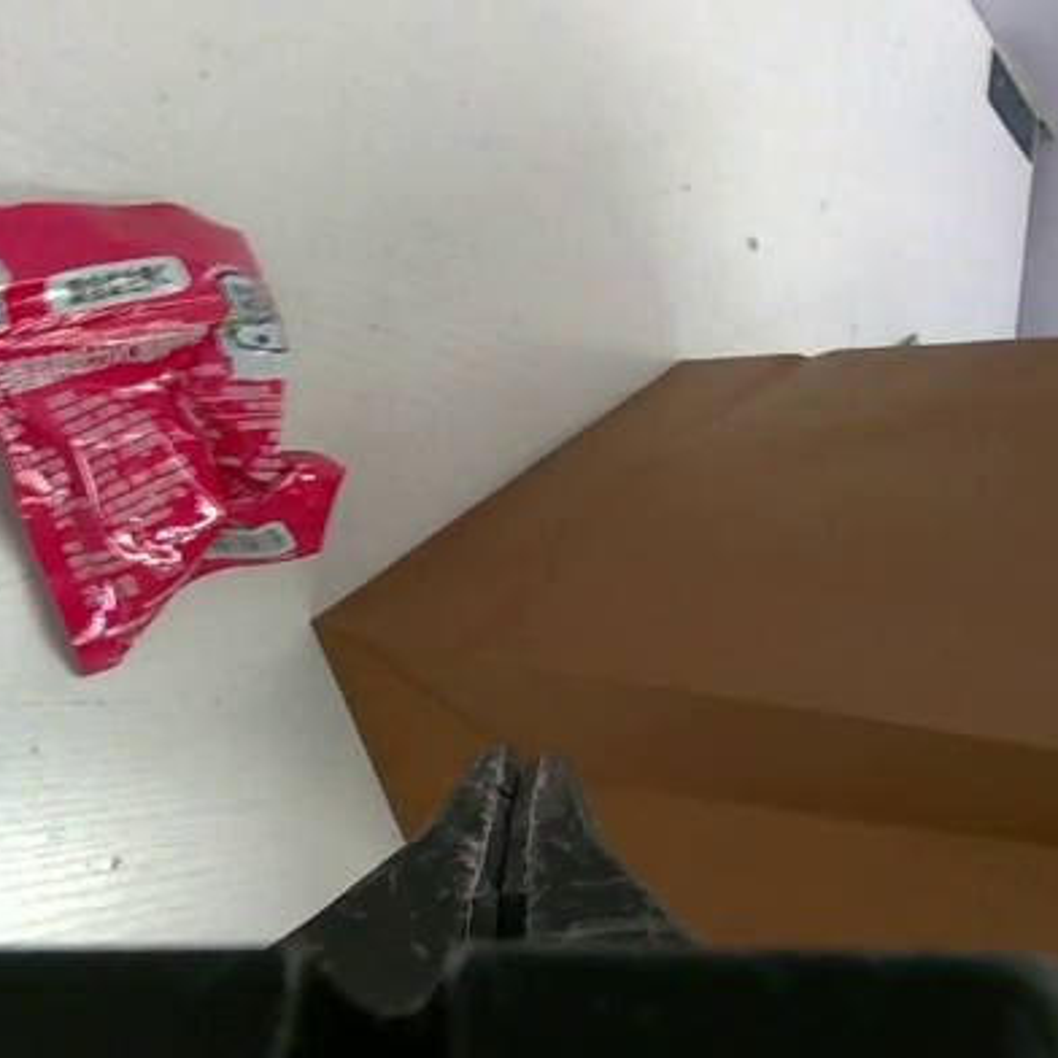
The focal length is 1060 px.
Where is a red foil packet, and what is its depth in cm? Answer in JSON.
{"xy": [112, 336], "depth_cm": 21.7}
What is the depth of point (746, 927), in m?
0.265
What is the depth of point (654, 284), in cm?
40.4
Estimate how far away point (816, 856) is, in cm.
23.8
